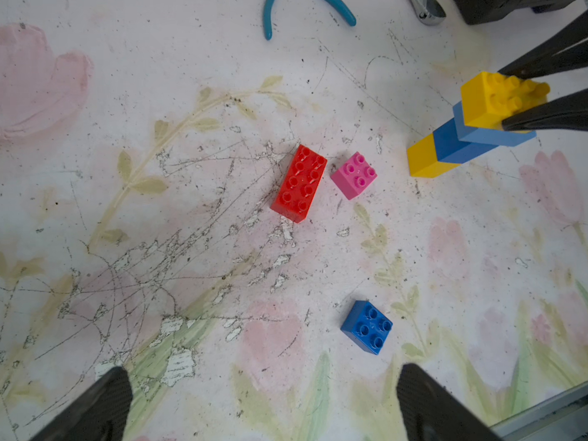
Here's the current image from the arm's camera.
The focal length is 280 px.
From the jaws, how far left or right is the small yellow block at x=424, y=164? No need to be exact. Spell it out.
right seven inches
What is the forward (approach-axis) distance from the jaw tips to the small yellow block at x=424, y=164? No need to be exact. Spell it out.
nine inches
